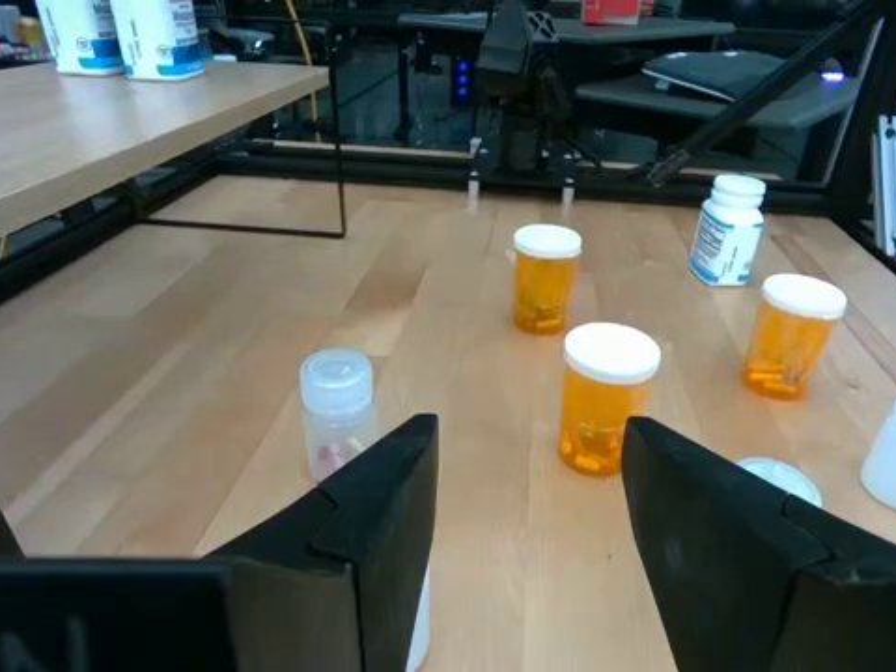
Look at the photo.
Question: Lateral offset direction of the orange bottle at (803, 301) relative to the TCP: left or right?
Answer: right

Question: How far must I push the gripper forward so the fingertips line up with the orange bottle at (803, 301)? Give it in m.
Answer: ~0.235 m

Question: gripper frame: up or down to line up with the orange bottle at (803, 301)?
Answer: down

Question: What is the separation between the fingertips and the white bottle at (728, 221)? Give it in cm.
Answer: ~43.7 cm

